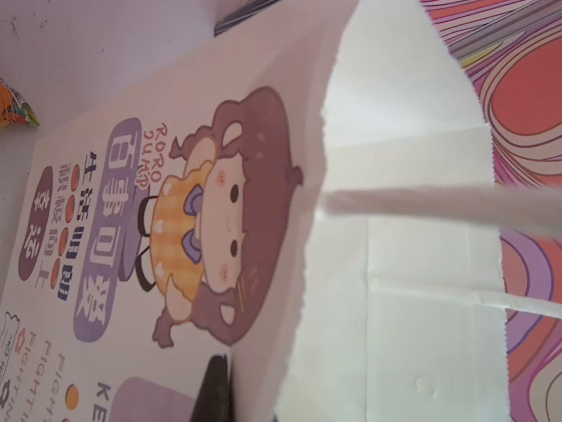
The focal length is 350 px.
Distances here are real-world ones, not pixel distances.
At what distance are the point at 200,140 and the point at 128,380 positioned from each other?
0.264 ft

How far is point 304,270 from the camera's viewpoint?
0.246ft

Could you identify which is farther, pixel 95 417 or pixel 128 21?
pixel 128 21

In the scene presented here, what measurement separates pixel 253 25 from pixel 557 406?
876mm

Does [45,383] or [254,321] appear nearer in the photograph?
[254,321]

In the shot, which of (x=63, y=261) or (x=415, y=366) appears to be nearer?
(x=63, y=261)

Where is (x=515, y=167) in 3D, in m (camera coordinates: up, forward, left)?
(0.087, 0.793, -0.464)

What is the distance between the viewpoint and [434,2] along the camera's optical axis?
0.724 m

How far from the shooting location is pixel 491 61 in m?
0.830

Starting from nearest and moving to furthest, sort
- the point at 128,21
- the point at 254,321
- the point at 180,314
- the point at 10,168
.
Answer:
the point at 254,321, the point at 180,314, the point at 10,168, the point at 128,21

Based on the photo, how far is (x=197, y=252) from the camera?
0.107 metres

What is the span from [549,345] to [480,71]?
1.730 ft

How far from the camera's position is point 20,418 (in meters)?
0.171

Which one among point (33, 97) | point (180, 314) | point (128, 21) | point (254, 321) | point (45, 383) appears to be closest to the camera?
point (254, 321)

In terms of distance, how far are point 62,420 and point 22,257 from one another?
0.131 meters

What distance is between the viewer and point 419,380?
0.221 metres

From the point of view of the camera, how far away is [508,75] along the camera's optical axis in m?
0.808

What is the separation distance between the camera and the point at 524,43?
792 millimetres

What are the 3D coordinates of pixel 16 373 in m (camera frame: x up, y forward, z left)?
(-0.085, 0.185, 0.148)

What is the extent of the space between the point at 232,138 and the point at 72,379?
0.120 metres

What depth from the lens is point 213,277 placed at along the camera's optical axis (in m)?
0.100

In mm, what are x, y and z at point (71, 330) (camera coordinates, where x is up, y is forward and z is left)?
(-51, 153, 96)
